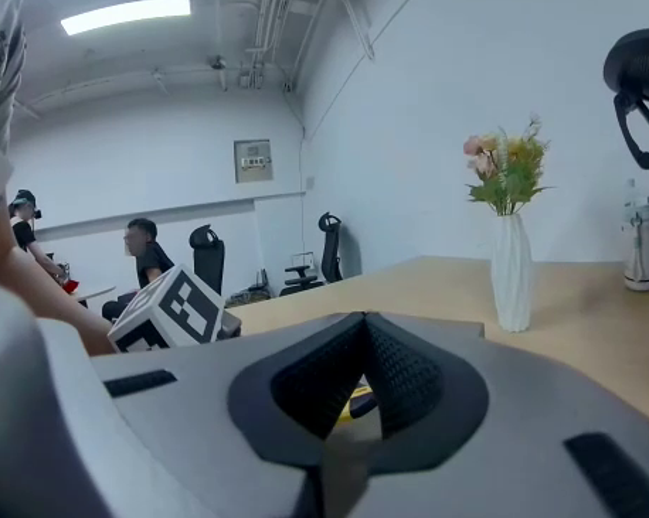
(1) From where this photo was taken, how far away is the spot at pixel x=420, y=143?
Solution: 875 mm
(2) The spot at pixel x=211, y=320 — depth?
Solution: 195 mm
(3) Verify: the spot at pixel x=468, y=152 has smaller depth from the camera than the spot at pixel x=298, y=261.
Solution: yes
(4) camera distance: the spot at pixel x=413, y=170 less than the spot at pixel x=218, y=201?
Solution: yes
(5) Give me the range from the camera to the spot at pixel x=347, y=275.
Solution: 2200 mm
